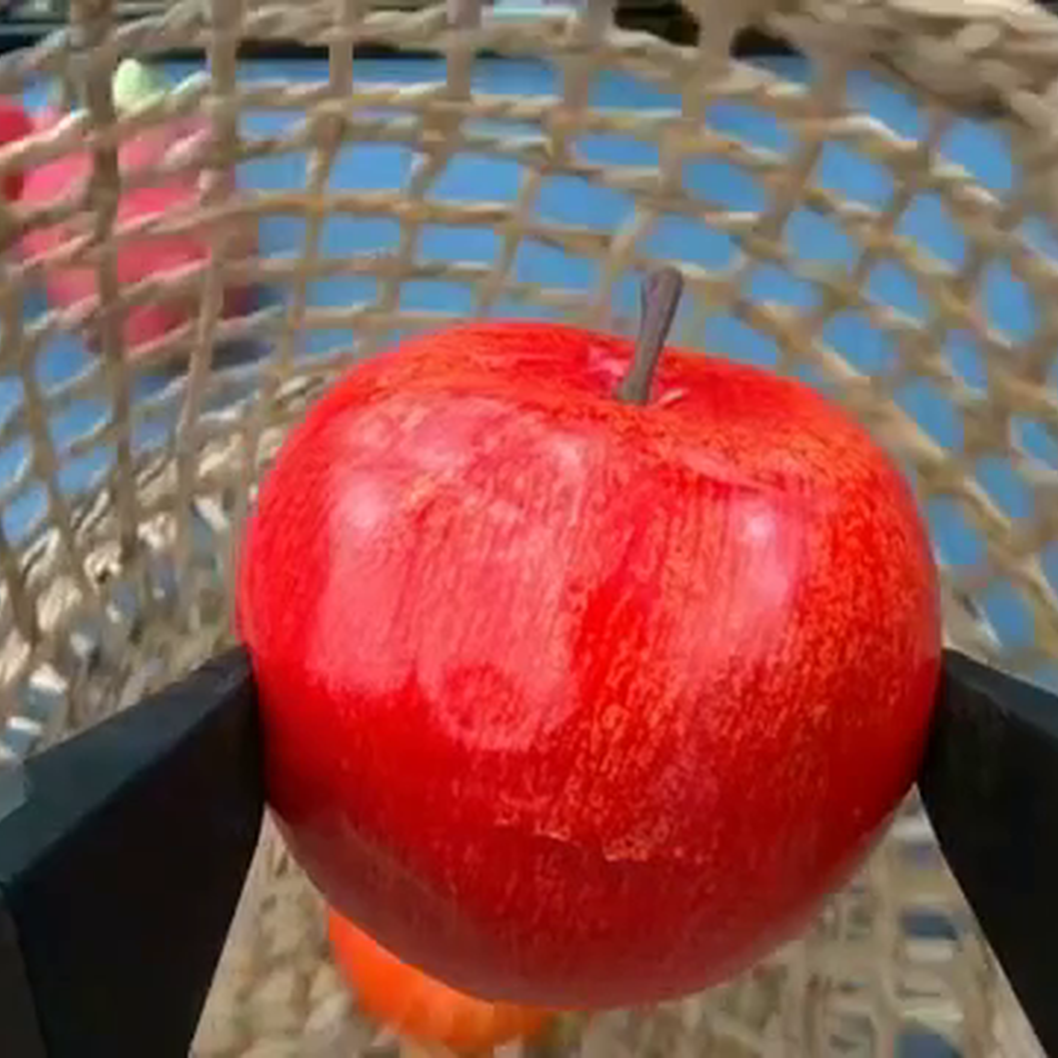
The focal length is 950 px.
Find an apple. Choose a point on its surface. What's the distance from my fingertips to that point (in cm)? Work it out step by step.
Where the fingertips would meet: at (588, 704), depth: about 11.0 cm
Apple: at (589, 662), depth: about 8.4 cm
Forward = object depth - fingertip depth = 8.4 - 11.0 = -2.6 cm
Right of the fingertips: about -0.2 cm
Down from the fingertips: about -0.8 cm
Straight-line distance = sqrt(forward^2 + right^2 + down^2) = sqrt((-2.6)^2 + (-0.2)^2 + (-0.8)^2) = 2.7 cm
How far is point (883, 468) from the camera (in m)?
0.101
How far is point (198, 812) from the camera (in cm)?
8.5
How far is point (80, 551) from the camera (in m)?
0.311
